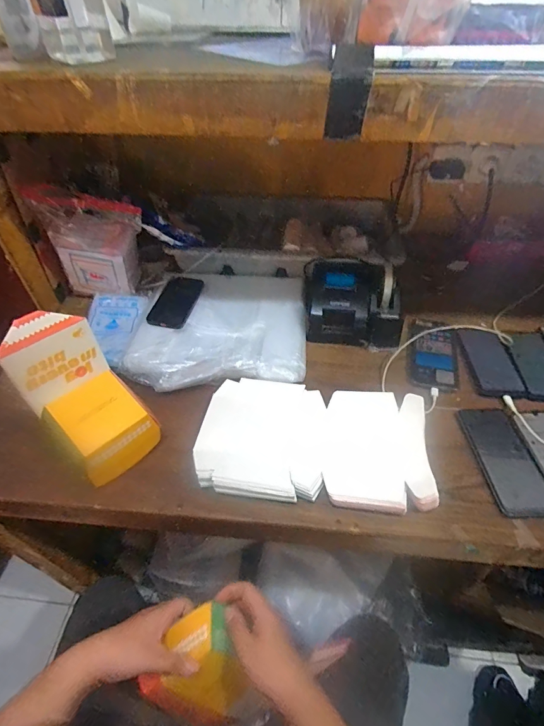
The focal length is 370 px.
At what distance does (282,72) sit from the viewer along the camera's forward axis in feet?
1.381

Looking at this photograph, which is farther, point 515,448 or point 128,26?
point 128,26

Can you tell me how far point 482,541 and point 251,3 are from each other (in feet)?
2.938

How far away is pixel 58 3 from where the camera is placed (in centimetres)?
42.0

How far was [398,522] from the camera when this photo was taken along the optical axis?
0.469 m

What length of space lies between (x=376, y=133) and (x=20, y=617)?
4.442 feet

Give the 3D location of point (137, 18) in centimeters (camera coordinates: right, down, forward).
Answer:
(-22.9, -58.4, 63.2)

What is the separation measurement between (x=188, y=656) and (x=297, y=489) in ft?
0.719

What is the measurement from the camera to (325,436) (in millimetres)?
548

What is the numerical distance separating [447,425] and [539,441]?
12.3cm

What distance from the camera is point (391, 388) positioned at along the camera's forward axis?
2.034ft

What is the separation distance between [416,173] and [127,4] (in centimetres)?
62.7

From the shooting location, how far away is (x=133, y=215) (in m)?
0.669

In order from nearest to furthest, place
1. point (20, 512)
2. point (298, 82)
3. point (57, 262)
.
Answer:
point (298, 82)
point (20, 512)
point (57, 262)

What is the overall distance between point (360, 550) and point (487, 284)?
0.659 metres

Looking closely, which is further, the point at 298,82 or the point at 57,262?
the point at 57,262

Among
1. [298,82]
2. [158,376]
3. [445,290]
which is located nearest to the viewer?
[298,82]

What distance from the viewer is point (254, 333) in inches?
27.39

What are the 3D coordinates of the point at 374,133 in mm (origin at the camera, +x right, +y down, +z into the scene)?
(125, -279, 454)

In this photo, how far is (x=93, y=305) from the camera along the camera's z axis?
73.0 centimetres

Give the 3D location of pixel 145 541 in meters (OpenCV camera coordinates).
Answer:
(-0.312, 0.438, 0.896)

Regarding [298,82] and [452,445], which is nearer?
[298,82]

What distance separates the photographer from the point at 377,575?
79.6cm
